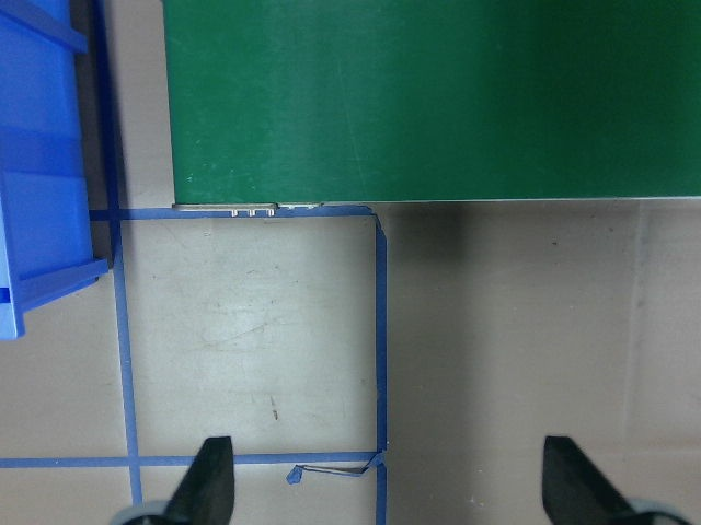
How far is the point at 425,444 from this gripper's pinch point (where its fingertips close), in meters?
0.359

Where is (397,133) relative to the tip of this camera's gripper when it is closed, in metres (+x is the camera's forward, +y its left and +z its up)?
(0.219, -0.020, 0.155)

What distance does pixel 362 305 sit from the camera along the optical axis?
47.2 cm

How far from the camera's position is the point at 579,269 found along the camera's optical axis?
472mm

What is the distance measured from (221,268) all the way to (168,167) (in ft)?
0.329

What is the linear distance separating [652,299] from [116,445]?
528mm

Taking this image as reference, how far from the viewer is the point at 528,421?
0.493 meters

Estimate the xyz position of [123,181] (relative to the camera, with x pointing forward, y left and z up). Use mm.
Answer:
(450, 204, 74)

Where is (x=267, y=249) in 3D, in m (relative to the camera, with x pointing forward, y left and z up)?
(0.462, 0.078, 0.013)

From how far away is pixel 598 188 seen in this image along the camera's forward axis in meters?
0.389

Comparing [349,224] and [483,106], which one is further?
[349,224]

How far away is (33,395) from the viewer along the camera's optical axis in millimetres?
477

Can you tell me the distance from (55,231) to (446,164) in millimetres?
306

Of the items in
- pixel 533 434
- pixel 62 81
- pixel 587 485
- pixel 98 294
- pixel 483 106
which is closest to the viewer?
pixel 587 485

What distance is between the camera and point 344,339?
1.564ft

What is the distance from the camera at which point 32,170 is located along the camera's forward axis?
36.7cm

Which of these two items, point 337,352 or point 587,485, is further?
point 337,352

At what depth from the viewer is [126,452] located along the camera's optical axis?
48.8 centimetres

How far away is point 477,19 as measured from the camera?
37.0 cm

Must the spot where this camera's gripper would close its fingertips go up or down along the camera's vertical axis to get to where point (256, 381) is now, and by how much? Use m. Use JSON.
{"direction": "down", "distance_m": 0.053}

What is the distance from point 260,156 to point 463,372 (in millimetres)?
274

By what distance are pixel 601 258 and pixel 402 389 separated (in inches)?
8.77

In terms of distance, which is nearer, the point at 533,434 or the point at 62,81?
the point at 62,81

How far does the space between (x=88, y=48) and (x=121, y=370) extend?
0.287 metres

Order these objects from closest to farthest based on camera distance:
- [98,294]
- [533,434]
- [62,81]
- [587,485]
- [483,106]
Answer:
[587,485] < [483,106] < [62,81] < [98,294] < [533,434]

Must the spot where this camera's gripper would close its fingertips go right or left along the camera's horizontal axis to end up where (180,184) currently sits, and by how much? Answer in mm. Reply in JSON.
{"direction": "left", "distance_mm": 142}

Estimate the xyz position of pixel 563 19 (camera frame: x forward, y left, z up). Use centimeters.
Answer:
(37.2, -15.4, 18.0)
